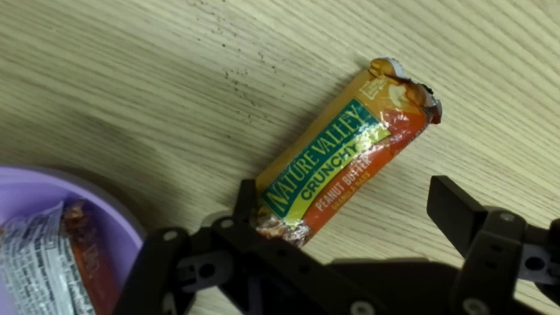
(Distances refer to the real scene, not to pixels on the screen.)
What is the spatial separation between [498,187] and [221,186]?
171mm

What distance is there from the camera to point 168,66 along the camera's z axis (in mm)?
157

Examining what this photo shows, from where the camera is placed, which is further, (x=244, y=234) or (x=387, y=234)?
(x=387, y=234)

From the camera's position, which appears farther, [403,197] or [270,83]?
[403,197]

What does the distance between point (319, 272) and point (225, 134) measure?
0.105m

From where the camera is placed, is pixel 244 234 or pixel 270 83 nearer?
pixel 244 234

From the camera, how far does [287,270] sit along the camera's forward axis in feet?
0.269

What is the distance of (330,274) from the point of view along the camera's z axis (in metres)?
0.080

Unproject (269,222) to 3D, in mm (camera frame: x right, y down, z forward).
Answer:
(-6, 32, 149)

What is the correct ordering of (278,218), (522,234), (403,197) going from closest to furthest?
(522,234) < (278,218) < (403,197)

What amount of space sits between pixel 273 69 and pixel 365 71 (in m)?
0.047

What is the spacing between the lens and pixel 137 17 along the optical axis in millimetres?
150

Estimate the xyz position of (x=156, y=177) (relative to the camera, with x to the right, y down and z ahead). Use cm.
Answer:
(-6.7, 1.3, 17.0)

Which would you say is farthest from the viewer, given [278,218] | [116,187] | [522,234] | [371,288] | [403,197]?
[403,197]

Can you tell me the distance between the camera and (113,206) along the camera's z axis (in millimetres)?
141

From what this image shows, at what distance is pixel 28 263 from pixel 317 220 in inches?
5.16

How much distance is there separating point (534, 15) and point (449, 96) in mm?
62

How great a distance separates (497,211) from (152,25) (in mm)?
166

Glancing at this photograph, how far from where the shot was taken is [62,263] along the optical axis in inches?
5.63

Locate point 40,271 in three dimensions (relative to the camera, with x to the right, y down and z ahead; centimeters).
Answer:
(-10.8, 5.2, 14.2)

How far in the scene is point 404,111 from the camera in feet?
0.488

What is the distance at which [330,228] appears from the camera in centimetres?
19.1

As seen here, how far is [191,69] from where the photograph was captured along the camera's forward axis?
6.25 inches
